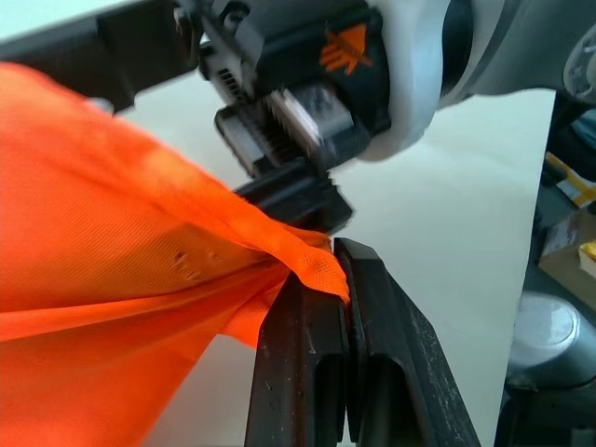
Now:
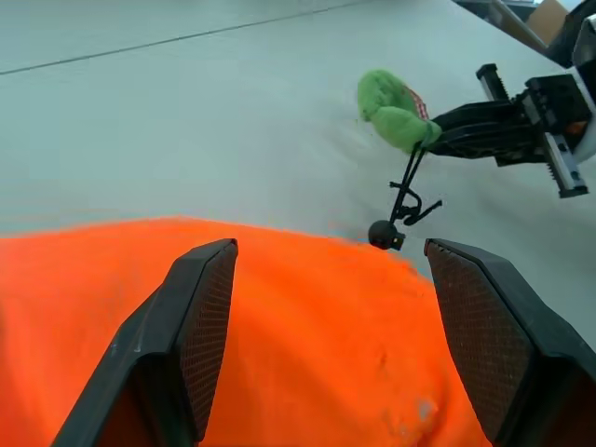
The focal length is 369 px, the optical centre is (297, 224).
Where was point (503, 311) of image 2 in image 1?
on the gripper
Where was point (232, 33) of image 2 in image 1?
out of view
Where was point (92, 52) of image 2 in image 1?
out of view
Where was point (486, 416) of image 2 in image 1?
on the gripper
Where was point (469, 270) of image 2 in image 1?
on the gripper
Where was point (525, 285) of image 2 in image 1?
on the gripper
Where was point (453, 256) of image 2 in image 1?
on the gripper
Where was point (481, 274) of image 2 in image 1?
on the gripper
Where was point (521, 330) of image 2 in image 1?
on the gripper
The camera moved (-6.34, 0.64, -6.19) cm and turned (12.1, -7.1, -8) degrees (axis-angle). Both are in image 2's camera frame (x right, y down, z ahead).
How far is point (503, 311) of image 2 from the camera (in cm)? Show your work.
Match in image 1: it moves with the camera, so can't triangulate
Depth ≈ 6.7 cm
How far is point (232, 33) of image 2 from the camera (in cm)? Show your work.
Match in image 1: out of view, so can't triangulate
Depth ≈ 35.4 cm
